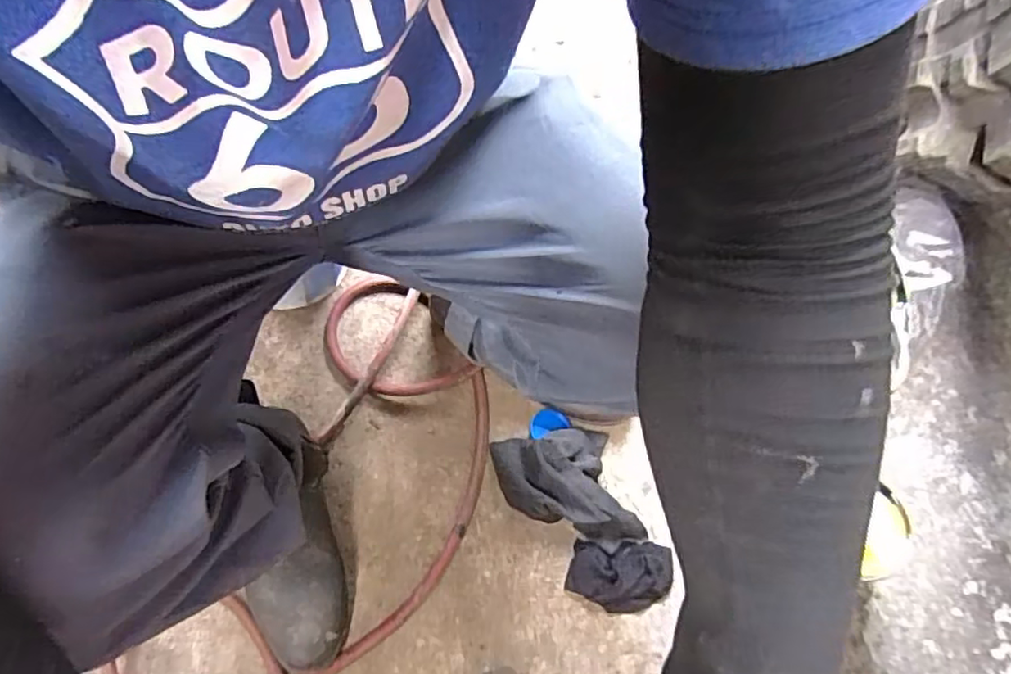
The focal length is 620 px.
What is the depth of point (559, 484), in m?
0.674
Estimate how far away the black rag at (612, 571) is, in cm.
67.6
